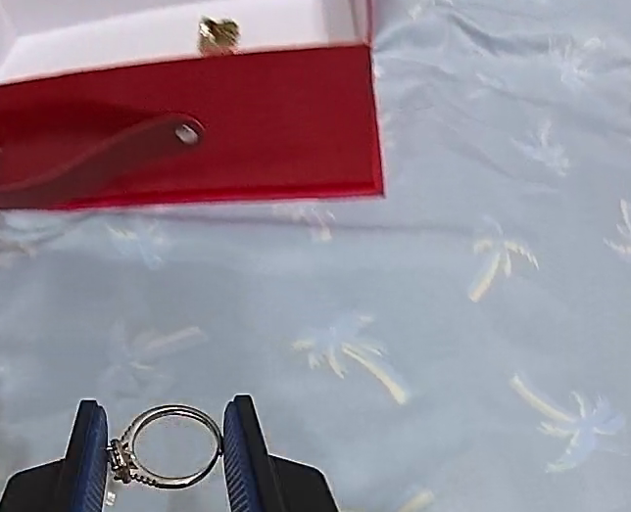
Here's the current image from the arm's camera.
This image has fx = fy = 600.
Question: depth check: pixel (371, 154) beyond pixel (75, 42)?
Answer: No

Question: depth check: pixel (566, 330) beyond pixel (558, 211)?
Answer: No

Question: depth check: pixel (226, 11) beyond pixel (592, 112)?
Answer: Yes

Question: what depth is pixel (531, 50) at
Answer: 41.6 centimetres

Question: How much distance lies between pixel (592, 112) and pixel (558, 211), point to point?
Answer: 11.4 centimetres

